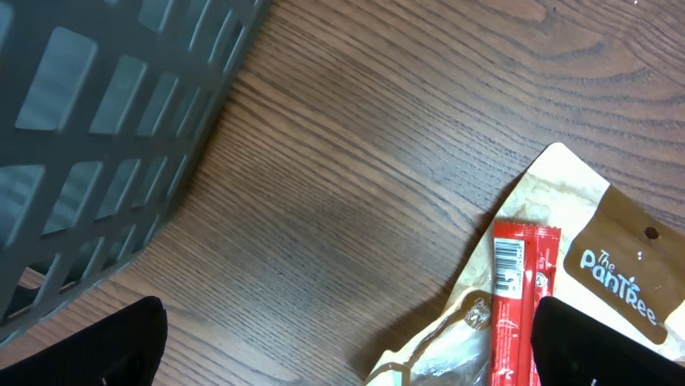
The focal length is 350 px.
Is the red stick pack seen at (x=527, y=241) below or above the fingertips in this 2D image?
above
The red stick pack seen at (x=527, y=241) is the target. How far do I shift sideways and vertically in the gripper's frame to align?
right: 10.3 centimeters, down: 3.7 centimeters
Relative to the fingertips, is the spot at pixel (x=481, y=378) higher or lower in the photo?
lower
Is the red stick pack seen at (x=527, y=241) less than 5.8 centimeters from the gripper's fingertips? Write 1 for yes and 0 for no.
0
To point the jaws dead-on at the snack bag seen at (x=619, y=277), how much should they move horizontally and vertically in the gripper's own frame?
right: 15.8 centimeters, down: 5.7 centimeters
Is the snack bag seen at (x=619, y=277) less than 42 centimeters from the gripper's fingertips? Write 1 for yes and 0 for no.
1
